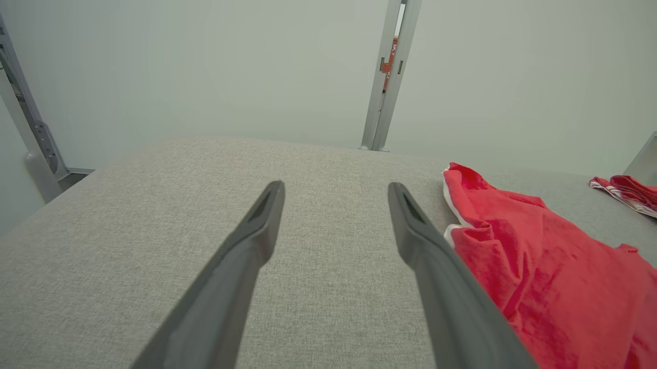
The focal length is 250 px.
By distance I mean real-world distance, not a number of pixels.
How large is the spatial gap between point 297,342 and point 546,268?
0.22 m

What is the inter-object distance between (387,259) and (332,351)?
97 mm

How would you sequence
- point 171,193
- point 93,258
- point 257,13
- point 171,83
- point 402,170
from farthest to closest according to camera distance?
1. point 171,83
2. point 257,13
3. point 402,170
4. point 171,193
5. point 93,258

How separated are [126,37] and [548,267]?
0.93 metres

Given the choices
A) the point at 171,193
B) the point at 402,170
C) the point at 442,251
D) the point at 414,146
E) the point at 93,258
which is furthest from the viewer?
the point at 414,146

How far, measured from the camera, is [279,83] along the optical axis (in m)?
0.70

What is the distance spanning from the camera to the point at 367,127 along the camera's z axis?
2.527 feet

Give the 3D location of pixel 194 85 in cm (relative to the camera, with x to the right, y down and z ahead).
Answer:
(-37.8, -24.9, 69.0)

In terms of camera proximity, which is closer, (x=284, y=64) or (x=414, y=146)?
(x=284, y=64)

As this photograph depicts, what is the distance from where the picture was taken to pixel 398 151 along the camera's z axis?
0.81m

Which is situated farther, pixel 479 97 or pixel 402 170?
pixel 479 97

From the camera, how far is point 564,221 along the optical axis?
10.00 inches

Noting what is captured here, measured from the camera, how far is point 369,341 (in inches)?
7.14

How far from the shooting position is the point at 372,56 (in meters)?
0.67

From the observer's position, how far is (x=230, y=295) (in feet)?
0.20

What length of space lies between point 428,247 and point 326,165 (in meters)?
0.32

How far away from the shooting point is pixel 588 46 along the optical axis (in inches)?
25.97

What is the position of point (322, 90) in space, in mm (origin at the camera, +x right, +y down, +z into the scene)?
(-20, -240, 708)

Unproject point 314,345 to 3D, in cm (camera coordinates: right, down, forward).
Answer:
(-1.1, 12.2, 17.5)

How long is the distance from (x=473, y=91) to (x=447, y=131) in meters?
0.13

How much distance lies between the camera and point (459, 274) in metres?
0.07

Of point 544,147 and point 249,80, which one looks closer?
point 249,80

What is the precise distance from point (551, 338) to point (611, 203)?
15.26 inches
